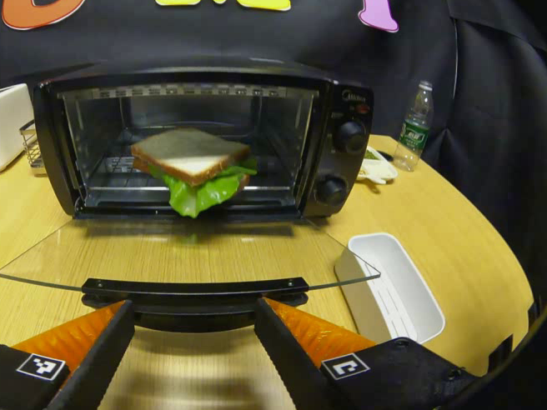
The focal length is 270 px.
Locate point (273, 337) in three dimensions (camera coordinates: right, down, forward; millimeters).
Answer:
(5, 72, 114)

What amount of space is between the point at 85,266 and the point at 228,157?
0.190 metres

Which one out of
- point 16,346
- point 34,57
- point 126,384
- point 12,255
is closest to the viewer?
point 16,346

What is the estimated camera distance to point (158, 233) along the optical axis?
26.5cm

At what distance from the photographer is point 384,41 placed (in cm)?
58.0

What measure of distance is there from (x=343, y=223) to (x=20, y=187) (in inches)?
18.62

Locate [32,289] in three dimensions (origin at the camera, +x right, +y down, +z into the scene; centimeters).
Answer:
(-21.8, 10.0, 16.3)

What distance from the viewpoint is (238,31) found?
0.474 metres

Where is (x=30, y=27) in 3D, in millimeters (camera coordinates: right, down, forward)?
(-500, -467, 268)

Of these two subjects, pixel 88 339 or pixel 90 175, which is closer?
pixel 88 339

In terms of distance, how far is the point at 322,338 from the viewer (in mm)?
103

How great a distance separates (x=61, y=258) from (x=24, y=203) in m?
0.144

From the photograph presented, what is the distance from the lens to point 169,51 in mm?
447

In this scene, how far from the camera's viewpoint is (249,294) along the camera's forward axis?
0.482 feet

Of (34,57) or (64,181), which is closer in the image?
(64,181)

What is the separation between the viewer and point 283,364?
0.321 feet

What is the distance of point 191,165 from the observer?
230 mm

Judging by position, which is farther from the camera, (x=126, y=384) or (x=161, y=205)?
(x=161, y=205)

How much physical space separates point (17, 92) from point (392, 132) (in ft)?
3.305

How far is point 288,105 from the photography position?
27.8 cm

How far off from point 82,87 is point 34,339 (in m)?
0.210

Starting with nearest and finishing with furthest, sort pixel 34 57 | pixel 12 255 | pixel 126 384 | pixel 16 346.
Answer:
pixel 16 346, pixel 126 384, pixel 12 255, pixel 34 57

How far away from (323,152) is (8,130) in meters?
0.510
